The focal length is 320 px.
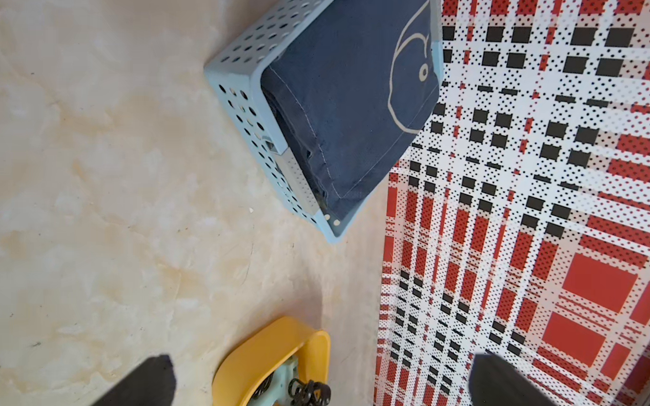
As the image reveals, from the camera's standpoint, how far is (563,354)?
0.55 meters

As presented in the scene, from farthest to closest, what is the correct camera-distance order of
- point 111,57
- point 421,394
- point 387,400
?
point 387,400 → point 421,394 → point 111,57

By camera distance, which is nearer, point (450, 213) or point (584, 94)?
point (584, 94)

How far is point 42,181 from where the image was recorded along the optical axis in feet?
0.69

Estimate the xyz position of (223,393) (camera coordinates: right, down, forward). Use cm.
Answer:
(-11.7, 20.5, 37.7)

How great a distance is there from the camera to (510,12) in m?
0.42

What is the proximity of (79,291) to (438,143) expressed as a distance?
0.53m

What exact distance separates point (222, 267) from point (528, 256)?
480 millimetres

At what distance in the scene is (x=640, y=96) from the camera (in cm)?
36.9

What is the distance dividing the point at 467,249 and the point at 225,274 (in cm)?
45.1

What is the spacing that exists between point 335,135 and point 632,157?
1.223ft

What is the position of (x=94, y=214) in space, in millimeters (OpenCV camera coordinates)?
(-173, 8, 240)

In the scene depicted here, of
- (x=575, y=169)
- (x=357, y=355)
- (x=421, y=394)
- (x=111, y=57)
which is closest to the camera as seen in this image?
(x=111, y=57)

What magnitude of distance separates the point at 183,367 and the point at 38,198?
0.22m

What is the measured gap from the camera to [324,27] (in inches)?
10.99

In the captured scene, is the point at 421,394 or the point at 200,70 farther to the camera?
the point at 421,394

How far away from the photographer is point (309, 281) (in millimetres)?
498

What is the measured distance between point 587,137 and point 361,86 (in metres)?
0.32

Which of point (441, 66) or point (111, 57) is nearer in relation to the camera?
point (111, 57)

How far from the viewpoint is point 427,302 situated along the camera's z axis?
728mm

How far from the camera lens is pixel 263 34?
0.26 metres

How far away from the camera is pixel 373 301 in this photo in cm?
72.2

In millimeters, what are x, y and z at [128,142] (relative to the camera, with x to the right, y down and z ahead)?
(-151, -44, 242)
